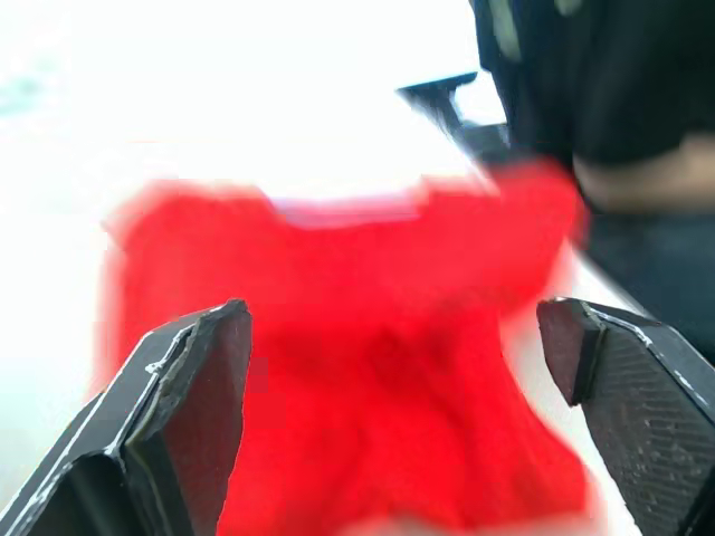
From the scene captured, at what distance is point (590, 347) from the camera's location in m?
0.082

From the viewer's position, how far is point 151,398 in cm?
6.2

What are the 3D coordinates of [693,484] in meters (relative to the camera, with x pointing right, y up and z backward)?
(0.046, -0.030, -0.059)

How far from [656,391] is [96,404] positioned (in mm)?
83

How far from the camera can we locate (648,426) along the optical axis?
2.70 inches

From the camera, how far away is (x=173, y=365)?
0.068 metres

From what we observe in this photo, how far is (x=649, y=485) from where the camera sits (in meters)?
0.068

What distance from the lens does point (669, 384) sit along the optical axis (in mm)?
64

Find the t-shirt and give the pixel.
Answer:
(358,379)

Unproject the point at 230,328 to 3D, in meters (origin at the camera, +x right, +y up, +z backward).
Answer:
(-0.025, -0.012, -0.085)

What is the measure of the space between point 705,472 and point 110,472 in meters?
0.078

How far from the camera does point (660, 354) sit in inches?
2.65

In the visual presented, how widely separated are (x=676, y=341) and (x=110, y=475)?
86mm

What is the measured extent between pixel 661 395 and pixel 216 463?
7.2 centimetres

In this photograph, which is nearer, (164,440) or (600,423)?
(164,440)

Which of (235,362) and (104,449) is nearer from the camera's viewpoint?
(104,449)

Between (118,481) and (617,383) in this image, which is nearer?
(118,481)

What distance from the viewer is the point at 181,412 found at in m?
0.063
